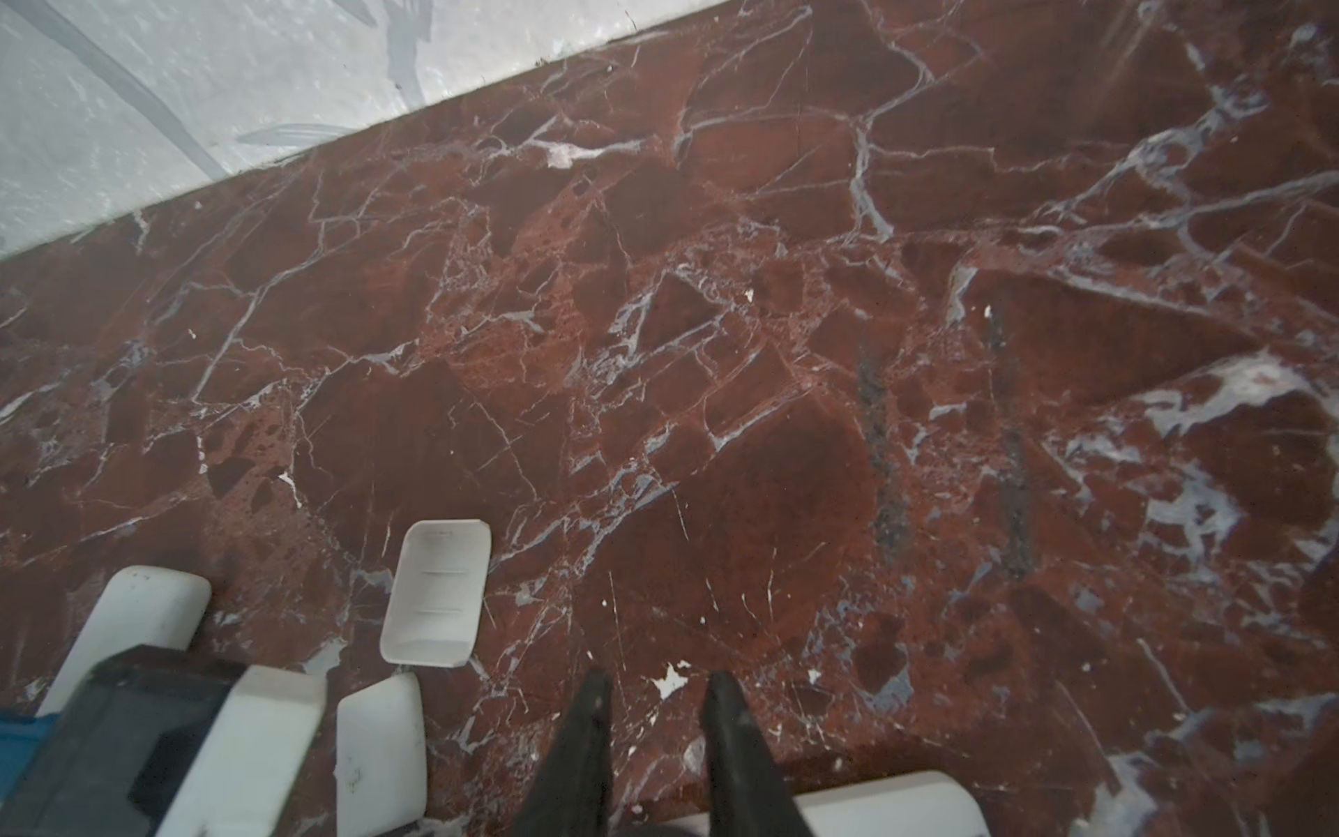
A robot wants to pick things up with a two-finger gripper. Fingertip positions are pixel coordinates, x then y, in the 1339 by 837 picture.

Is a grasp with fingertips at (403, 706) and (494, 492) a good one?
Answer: Yes

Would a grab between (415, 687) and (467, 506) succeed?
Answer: Yes

